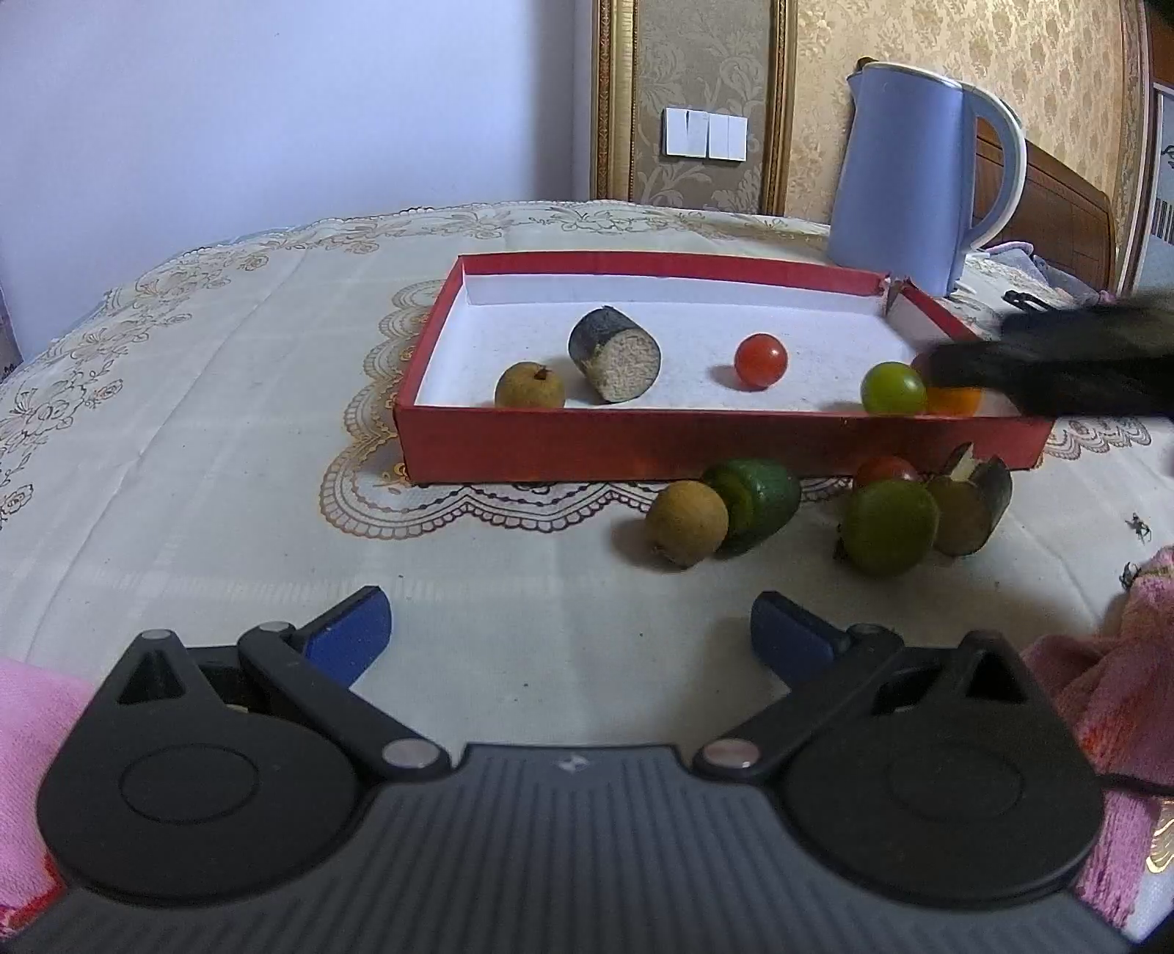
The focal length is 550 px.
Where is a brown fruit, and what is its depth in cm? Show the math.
Location: (529, 384)
Opposite edges: (496, 386), (563, 386)
Apparent size = 563 - 496 = 67 px
Real size ≈ 2.6 cm
Depth = focal length · real size / apparent size = 550 · 2.6 / 67 = 21.3 cm
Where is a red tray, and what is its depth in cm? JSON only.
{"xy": [705, 444], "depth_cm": 18.5}
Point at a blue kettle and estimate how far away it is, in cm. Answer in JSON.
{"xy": [910, 168], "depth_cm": 37.7}
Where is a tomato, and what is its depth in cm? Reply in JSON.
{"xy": [760, 359], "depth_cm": 24.8}
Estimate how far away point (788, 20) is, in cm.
70.5
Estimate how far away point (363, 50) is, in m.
0.647
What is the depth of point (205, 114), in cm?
60.5
